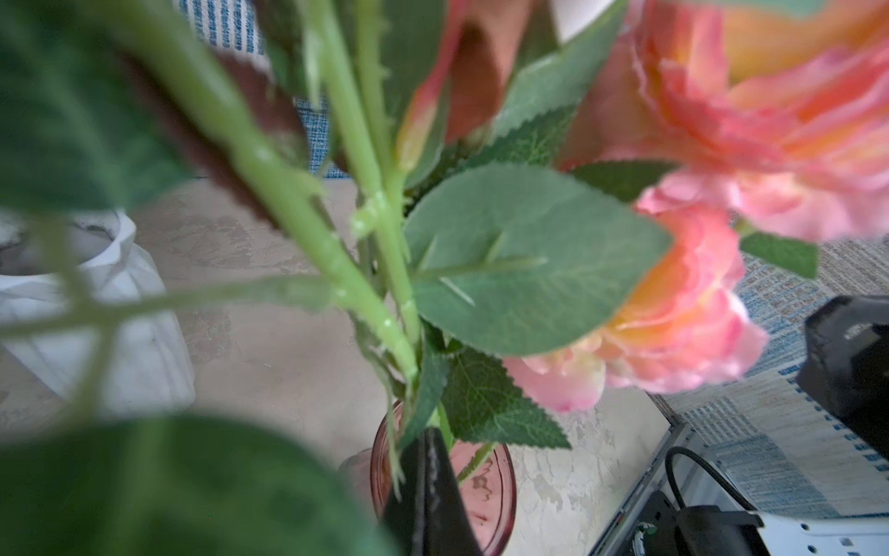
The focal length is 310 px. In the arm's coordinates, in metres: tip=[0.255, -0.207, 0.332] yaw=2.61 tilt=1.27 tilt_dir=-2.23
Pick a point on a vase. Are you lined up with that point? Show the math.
Vase: pixel (489, 489)
Spot straight below the gripper: (300, 553)
Offset right in the picture: about 0.088 m
Offset up in the picture: about 0.016 m
Picture right, in the arm's axes = (cos(yaw), sin(yaw)) = (cos(2.61), sin(2.61)) = (-0.862, 0.507)
Picture up, in the arm's axes = (-sin(yaw), cos(yaw)) = (-0.507, -0.862)
Move = offset right * picture right + offset up * picture up = 0.088 * (-0.862, 0.507) + 0.016 * (-0.507, -0.862) = (-0.084, 0.031) m
Goal = tip + move = (0.255, -0.207) + (-0.084, 0.031) = (0.171, -0.176) m
Distance to move = sqrt((-0.084)^2 + 0.031^2) = 0.090 m
Lined up (within 0.02 m)? 0.090 >= 0.02, so no
